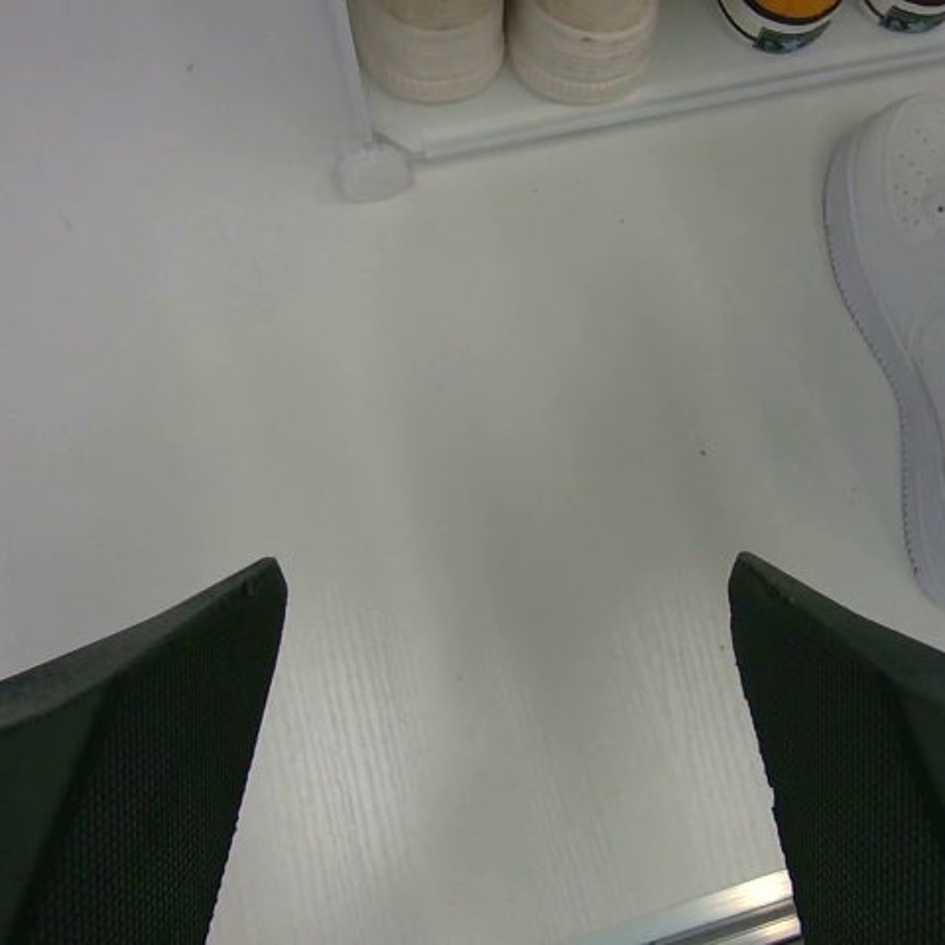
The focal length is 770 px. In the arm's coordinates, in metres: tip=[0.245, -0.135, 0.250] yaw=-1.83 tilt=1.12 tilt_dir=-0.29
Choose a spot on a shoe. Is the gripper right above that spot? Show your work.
Shoe: pixel (579, 50)
Spot straight below the gripper: (476, 628)
Error right in the image ≈ 0.050 m
Error up in the image ≈ 0.288 m
Image right, in the arm's axes = (cos(yaw), sin(yaw)) = (cos(-1.83), sin(-1.83)) = (-0.256, -0.967)
Image up, in the arm's axes = (-sin(yaw), cos(yaw)) = (0.967, -0.256)
Move = error right × image right + error up × image up = 0.050 × (-0.256, -0.967) + 0.288 × (0.967, -0.256) = (0.266, -0.122) m
Target = tip + move = (0.245, -0.135) + (0.266, -0.122) = (0.511, -0.257) m
Distance to move = √(0.266² + (-0.122)²) = 0.293 m
Lined up (within 0.02 m)? 0.293 ≥ 0.02, so no
